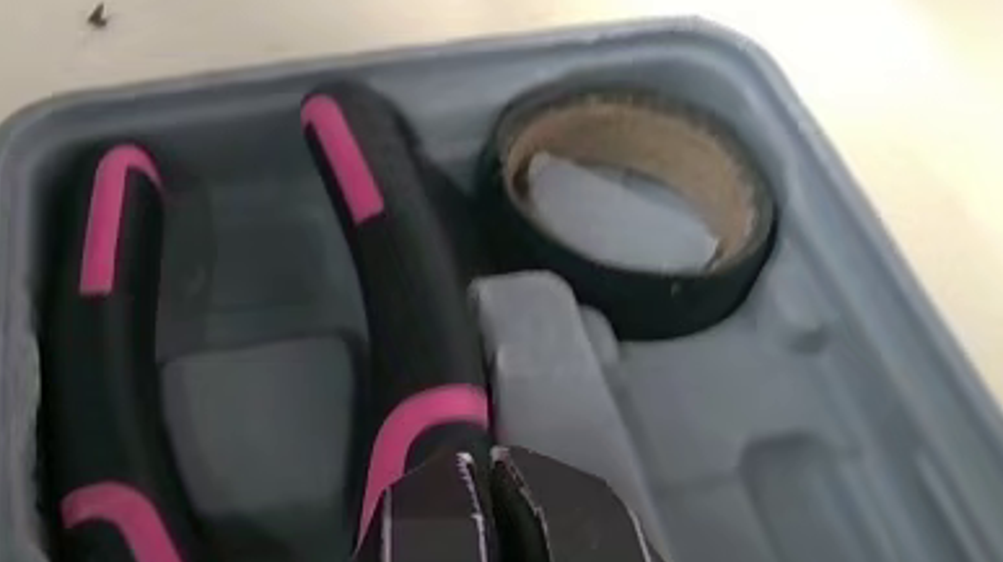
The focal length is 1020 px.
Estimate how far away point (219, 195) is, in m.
0.154
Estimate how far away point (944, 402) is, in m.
0.124
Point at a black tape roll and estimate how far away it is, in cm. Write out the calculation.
Pixel: (605, 128)
Edge pixels: (504, 213), (773, 213)
Size in pixels = 773 - 504 = 269 px
Real size ≈ 3.8 cm
Depth = focal length × real size / size in pixels = 1020 × 3.8 / 269 = 14.4 cm
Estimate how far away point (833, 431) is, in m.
0.133
